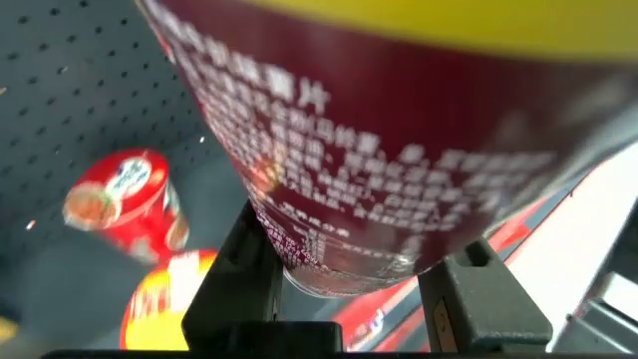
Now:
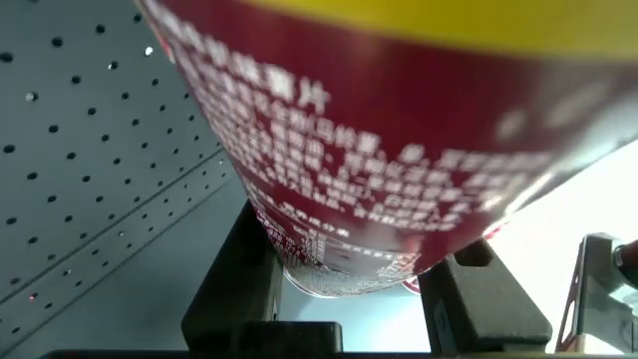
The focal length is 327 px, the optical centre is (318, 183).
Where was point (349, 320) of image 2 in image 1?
hidden
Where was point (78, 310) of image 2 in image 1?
[220, 157]
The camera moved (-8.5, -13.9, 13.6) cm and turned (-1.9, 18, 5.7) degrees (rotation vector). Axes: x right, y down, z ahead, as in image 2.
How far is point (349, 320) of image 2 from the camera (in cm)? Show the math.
Match in image 1: hidden, so can't triangulate
Depth by eye ≈ 30.2 cm
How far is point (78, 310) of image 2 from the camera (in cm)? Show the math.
Match in image 1: (220, 157)
Lens distortion: small
With the camera's turn undone = (220, 157) rotated by (1.9, -18, -5.7) degrees = (88, 158)
Parallax in y = 158 − 310 = -152 px
Pixels from centre = 158 − 183 = -25 px
Depth = (focal length × move down − pixels from centre × move ahead) ÷ parallax = (327 × (-13.9) − (-25) × 13.6) ÷ (-152) = (-4545.3 − (-340)) ÷ (-152) = -4205.3 ÷ (-152) = 27.7 cm
